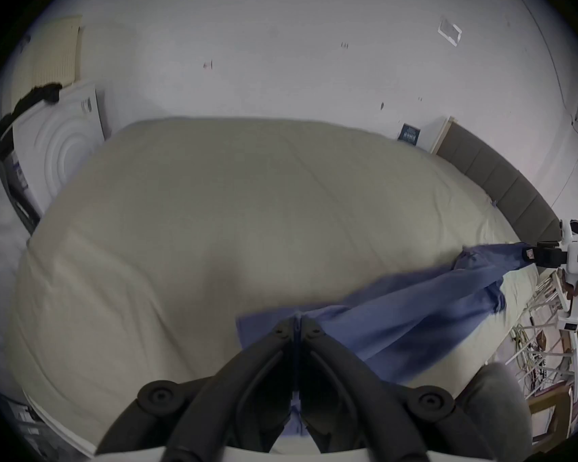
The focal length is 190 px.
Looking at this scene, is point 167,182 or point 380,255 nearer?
point 380,255

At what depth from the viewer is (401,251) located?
333mm

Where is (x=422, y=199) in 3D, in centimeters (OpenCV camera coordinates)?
(41.5, -10.5, 50.3)

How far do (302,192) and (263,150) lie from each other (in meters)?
0.220

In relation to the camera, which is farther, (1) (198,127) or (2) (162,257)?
(1) (198,127)

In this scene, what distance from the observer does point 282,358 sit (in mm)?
73

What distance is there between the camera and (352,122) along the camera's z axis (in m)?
0.982

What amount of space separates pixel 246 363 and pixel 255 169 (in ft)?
1.431

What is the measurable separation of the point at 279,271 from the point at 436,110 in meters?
1.538

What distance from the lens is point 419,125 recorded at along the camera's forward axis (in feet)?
3.319

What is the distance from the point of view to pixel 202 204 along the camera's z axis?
339mm

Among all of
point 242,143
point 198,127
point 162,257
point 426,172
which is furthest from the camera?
point 426,172

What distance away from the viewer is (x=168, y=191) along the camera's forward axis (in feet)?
1.158

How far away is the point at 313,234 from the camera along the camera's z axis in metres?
0.327

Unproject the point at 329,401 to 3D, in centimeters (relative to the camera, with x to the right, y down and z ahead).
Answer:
(1.6, 7.1, 5.8)

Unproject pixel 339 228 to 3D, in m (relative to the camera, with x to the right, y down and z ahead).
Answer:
(0.093, -0.004, 0.346)

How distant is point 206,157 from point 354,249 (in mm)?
430

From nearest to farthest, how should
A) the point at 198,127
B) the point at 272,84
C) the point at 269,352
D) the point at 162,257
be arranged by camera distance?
the point at 269,352
the point at 162,257
the point at 198,127
the point at 272,84

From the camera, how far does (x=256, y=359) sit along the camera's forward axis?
0.065 metres

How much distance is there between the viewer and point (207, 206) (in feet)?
1.107

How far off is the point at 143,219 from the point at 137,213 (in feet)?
0.091

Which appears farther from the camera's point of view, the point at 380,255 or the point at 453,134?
the point at 453,134

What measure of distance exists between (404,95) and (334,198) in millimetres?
1087
